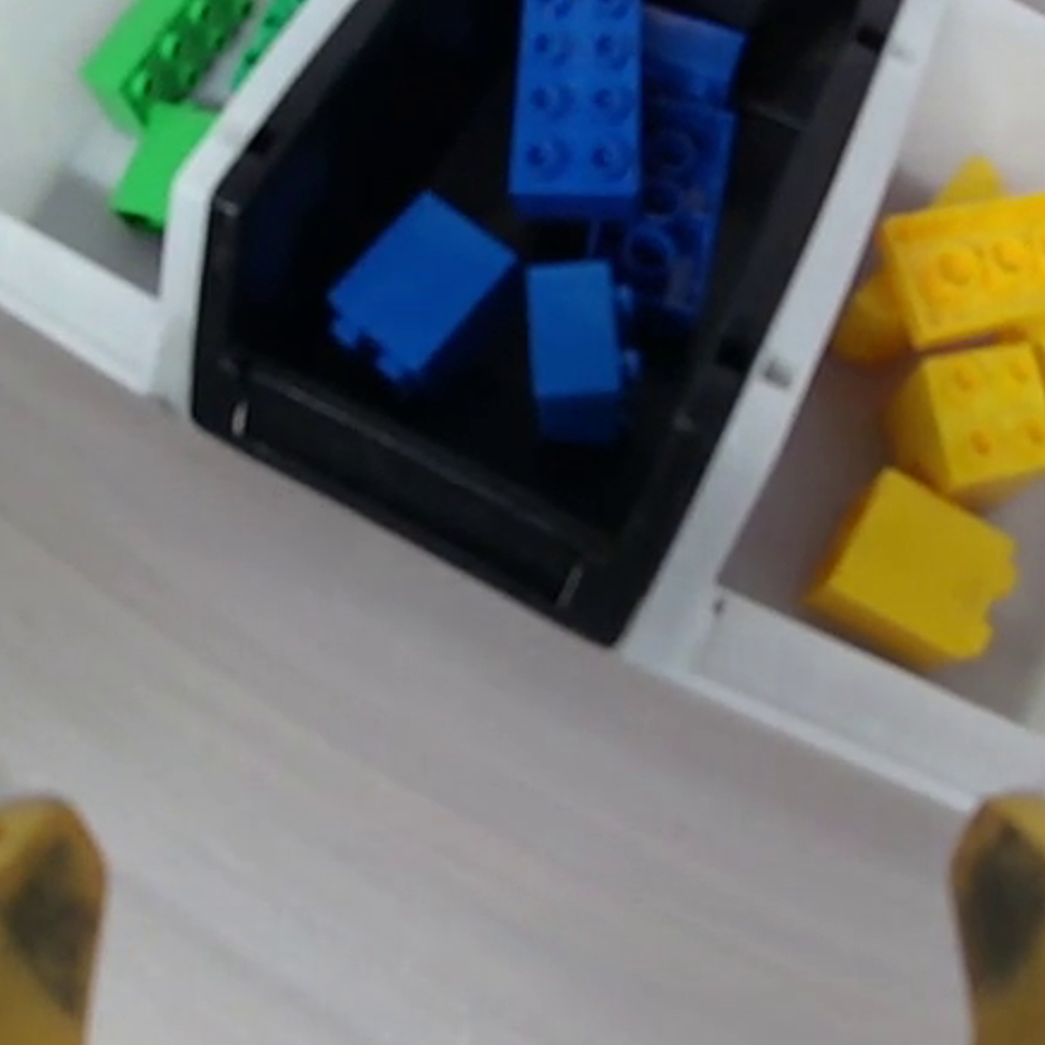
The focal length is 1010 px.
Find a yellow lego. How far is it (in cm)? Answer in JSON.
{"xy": [916, 574], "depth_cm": 21.9}
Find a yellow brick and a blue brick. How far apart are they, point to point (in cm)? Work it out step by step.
Yellow brick: at (969, 423), depth: about 22.3 cm
Blue brick: at (576, 92), depth: about 25.1 cm
Difference in the image plane: about 12.5 cm
Depth difference = 25.1 - 22.3 = 2.8 cm
Distance = sqrt(difference in the image plane^2 + depth difference^2) = sqrt(12.5^2 + 2.8^2) = 12.8 cm
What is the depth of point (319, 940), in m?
0.22
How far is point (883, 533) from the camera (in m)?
0.22
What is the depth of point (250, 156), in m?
0.21
